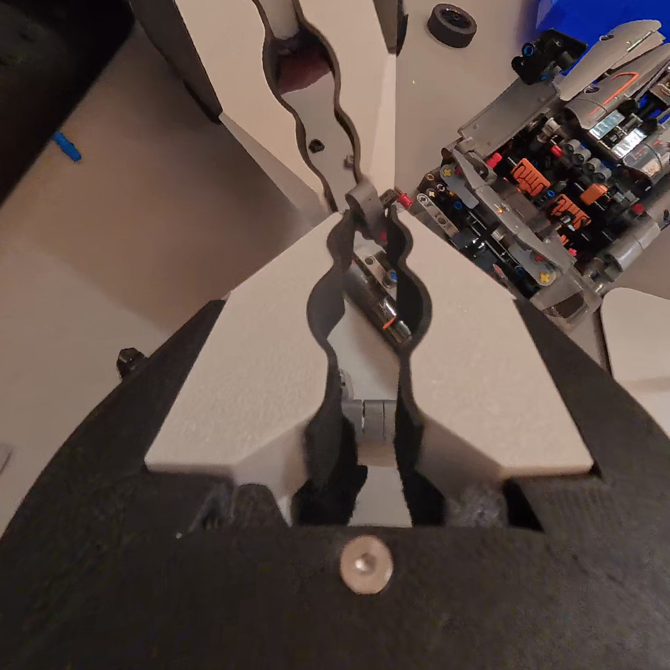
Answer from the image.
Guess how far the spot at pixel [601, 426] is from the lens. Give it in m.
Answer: ~0.069 m.
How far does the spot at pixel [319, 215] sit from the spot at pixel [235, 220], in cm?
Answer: ~8.9 cm.
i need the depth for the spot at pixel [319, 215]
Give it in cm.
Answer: ~15.9 cm.
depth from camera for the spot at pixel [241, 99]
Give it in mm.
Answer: ~144 mm.
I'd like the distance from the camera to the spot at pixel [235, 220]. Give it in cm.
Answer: ~23.3 cm.
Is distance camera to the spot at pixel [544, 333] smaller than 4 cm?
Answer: No.
